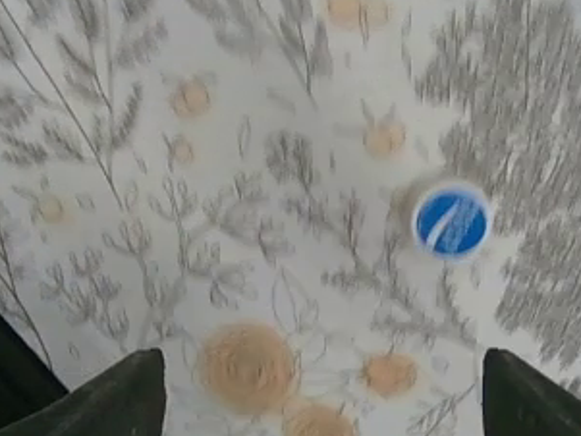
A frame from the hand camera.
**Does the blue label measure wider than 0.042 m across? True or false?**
false

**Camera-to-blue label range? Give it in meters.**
0.264

